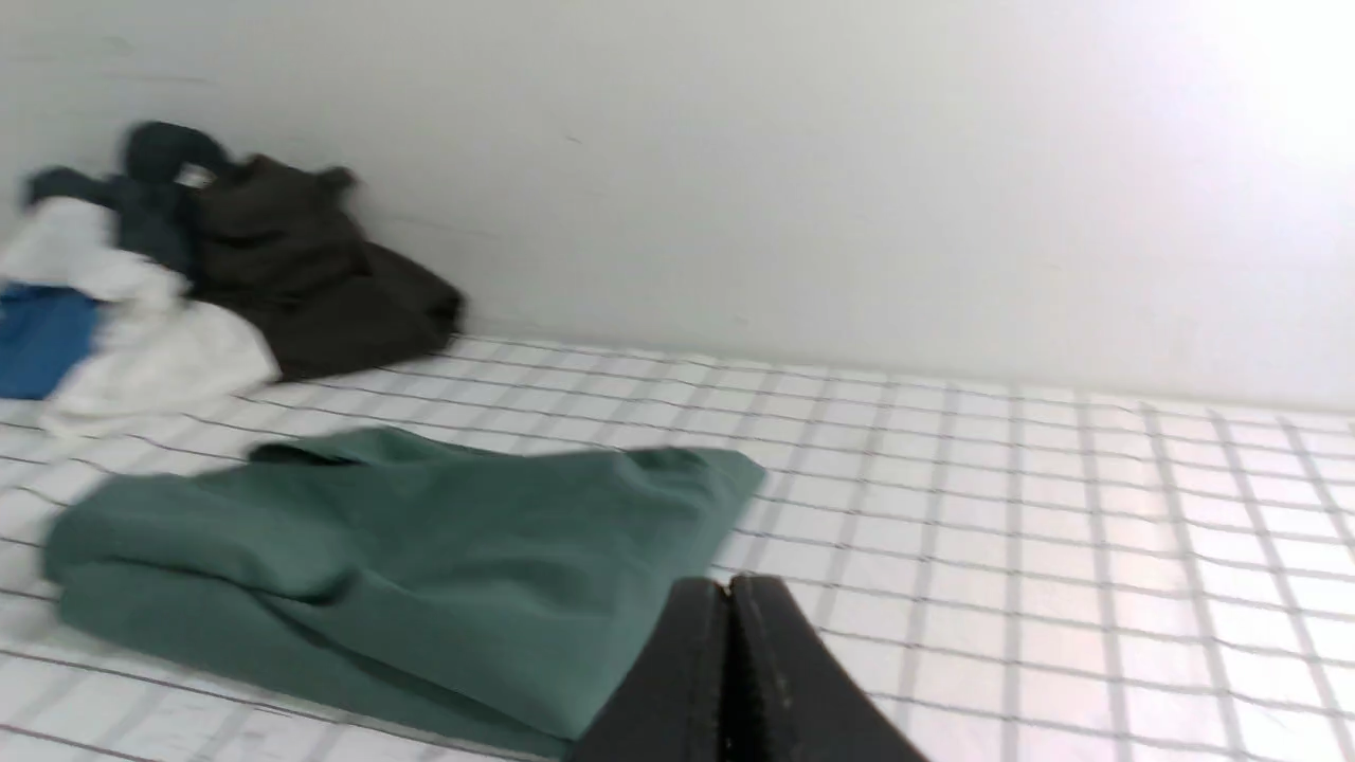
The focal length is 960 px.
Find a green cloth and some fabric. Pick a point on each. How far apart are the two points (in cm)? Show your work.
Green cloth: pixel (416, 580), depth ≈ 49.2 cm
Fabric: pixel (350, 308), depth ≈ 80.0 cm
Difference in the image plane ≈ 22.1 cm
Depth difference = 80.0 − 49.2 = 30.8 cm
Total distance = √(difference in the image plane² + depth difference²) = √(22.1² + 30.8²) = 37.9 cm
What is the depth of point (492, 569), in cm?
48.8
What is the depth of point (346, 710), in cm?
44.7
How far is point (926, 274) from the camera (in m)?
0.766
